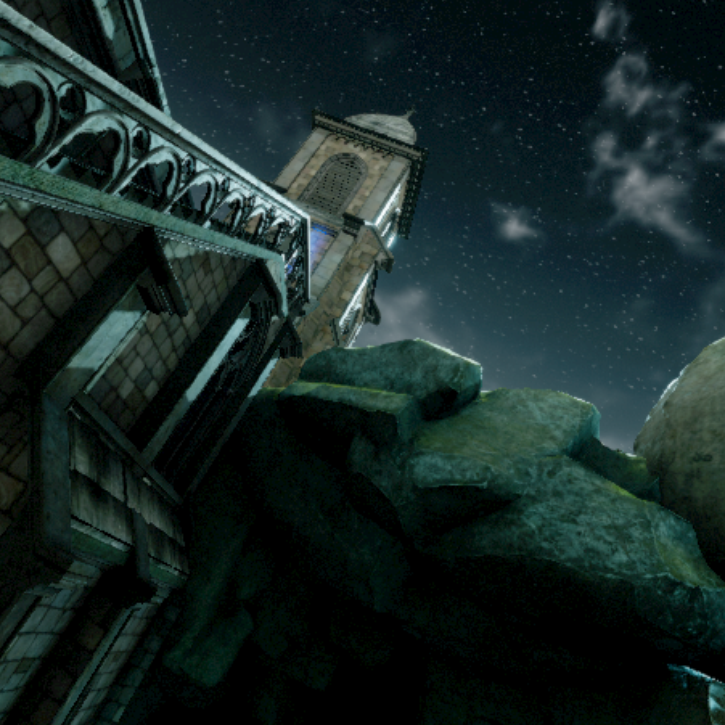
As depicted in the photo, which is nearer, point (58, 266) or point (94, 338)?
point (58, 266)

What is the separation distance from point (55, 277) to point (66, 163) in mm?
1251

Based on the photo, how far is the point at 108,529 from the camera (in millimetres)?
6717

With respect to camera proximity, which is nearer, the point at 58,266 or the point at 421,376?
the point at 58,266

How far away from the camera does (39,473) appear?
509cm

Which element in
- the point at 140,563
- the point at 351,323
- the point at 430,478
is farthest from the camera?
the point at 351,323

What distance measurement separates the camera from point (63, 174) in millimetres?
5173

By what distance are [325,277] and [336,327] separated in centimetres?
196

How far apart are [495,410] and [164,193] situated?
7.21m

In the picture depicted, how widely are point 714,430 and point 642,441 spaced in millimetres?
2023

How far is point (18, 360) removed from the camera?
5.59m

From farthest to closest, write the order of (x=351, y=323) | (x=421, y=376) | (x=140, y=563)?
(x=351, y=323) → (x=421, y=376) → (x=140, y=563)

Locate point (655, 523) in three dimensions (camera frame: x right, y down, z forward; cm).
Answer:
(442, 243, 808)

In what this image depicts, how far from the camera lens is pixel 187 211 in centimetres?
773

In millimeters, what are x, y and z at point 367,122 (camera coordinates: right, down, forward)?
(165, -12072, 25794)

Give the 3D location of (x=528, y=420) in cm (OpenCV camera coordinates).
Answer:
(316, 111, 1012)

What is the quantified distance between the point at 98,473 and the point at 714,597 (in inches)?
343

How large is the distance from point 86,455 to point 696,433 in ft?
30.6

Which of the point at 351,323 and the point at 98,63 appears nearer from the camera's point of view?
the point at 98,63

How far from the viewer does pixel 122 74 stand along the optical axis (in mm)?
8127

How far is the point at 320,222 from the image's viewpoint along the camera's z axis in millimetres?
20311

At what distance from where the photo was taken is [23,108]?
23.2ft

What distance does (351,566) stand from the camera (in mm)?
9966
